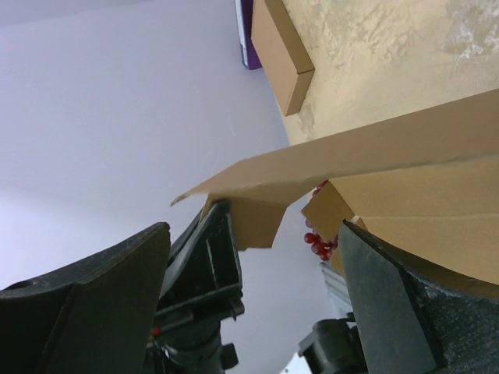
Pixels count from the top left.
How far in front of the tool tip does the box at (286, 62) sit along the gripper's axis, ignoring sideways offset? (in cm)
Answer:
41.5 cm
Should you shift left or right to be lined up with the box at (286, 62)?
Answer:
right
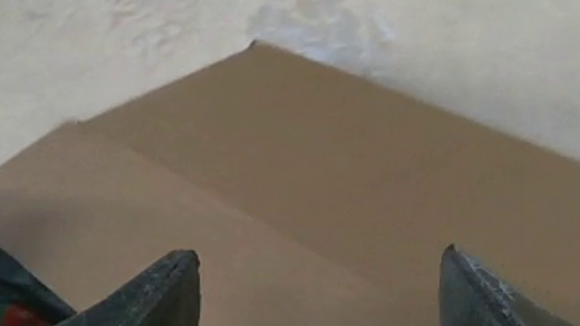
How far in front of the tool tip does the cardboard at (317, 188) sit along the gripper's axis, ignoring sideways offset? (in cm)
Answer:
6.4 cm
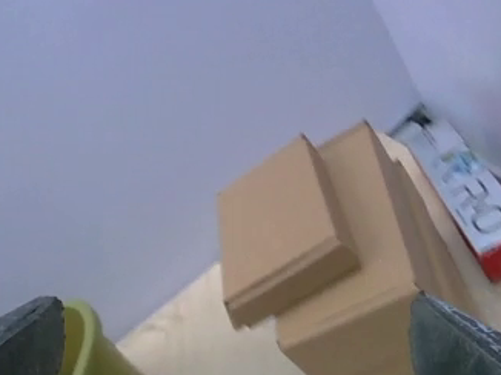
How far in front of the tool tip does the box at (285, 238) sit along the gripper's axis, ignoring sideways offset? (in cm)
Answer:
16.0 cm
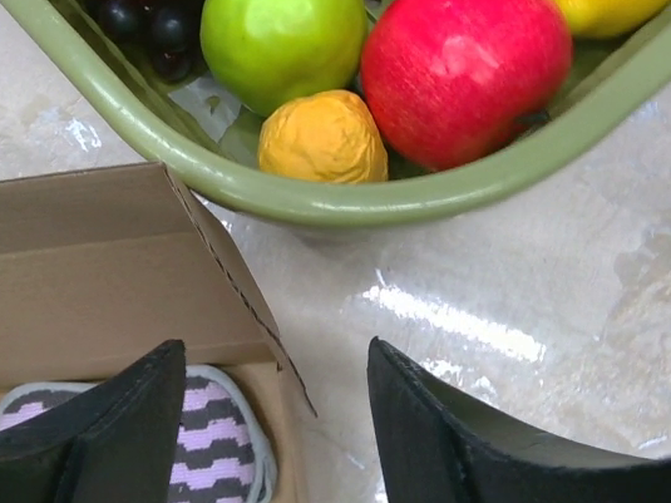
How far in front of the tool tip does the cardboard at (6, 285) sit along the gripper's axis, ignoring sideways offset? (in cm)
Answer:
1.8 cm
